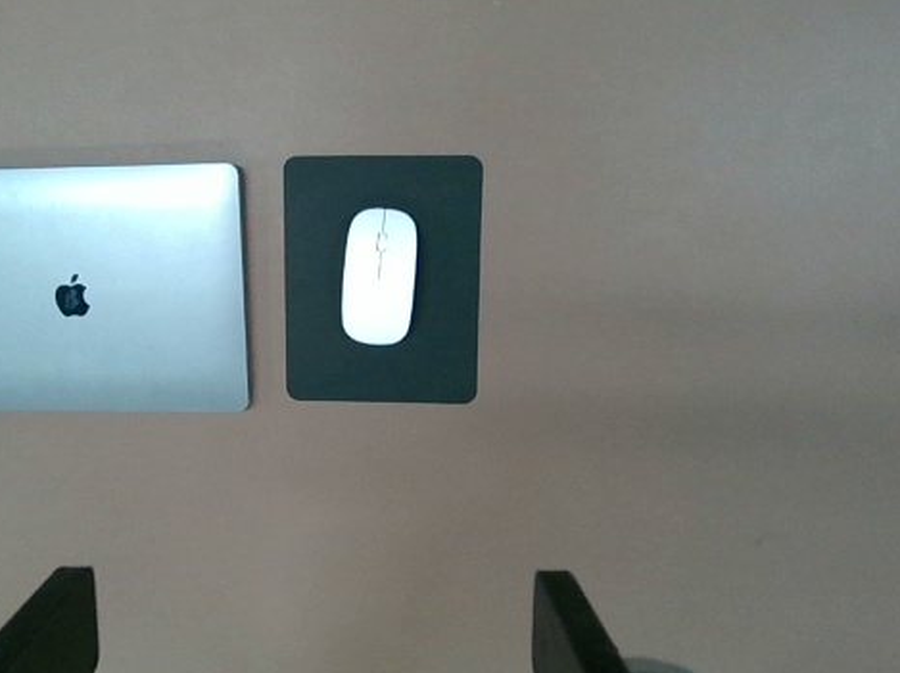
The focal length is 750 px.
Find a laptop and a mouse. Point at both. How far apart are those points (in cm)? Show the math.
Laptop: pixel (68, 286), depth: about 64.2 cm
Mouse: pixel (382, 238), depth: about 60.6 cm
Offset across the image: about 27.4 cm
Depth offset = 64.2 - 60.6 = 3.6 cm
Total distance = sqrt(offset across the image^2 + depth offset^2) = sqrt(27.4^2 + 3.6^2) = 27.6 cm
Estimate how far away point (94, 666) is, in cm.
15.4
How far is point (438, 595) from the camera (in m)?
0.677
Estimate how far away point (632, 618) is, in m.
0.668
